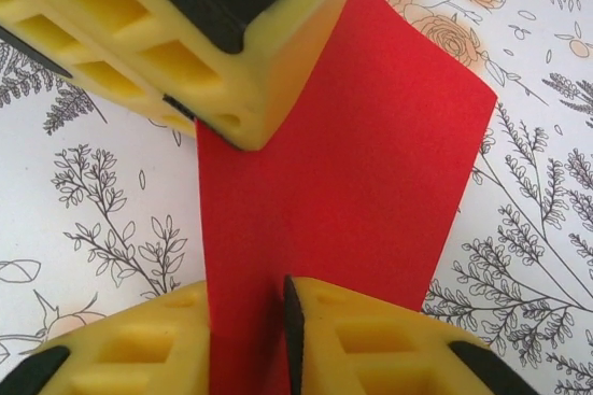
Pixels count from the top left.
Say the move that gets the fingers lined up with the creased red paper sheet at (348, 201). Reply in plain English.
2.7 cm to the right and 0.4 cm up, then it's aligned.

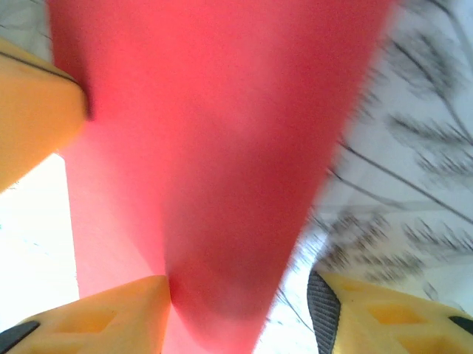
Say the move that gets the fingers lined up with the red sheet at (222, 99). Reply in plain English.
0.5 cm to the left and 5.9 cm up, then it's aligned.

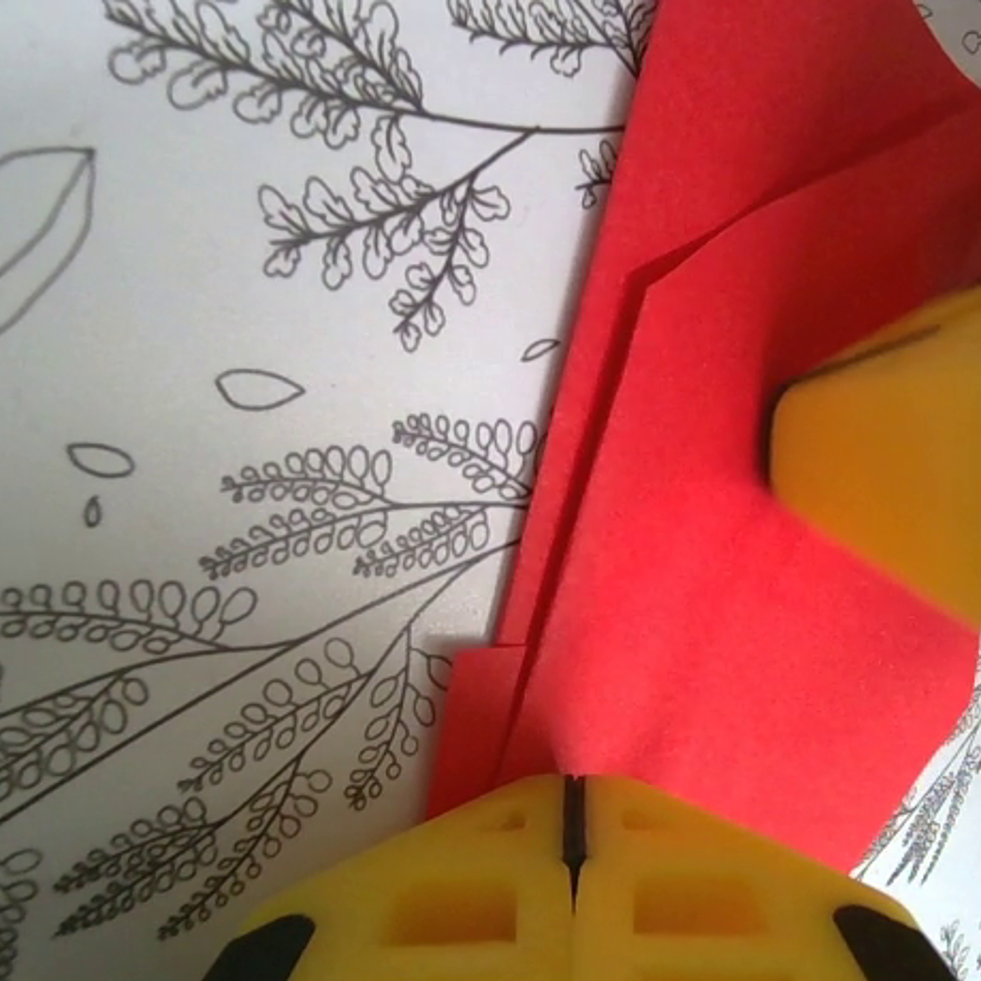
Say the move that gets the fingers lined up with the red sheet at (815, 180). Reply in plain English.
3.1 cm to the right and 6.4 cm up, then it's aligned.

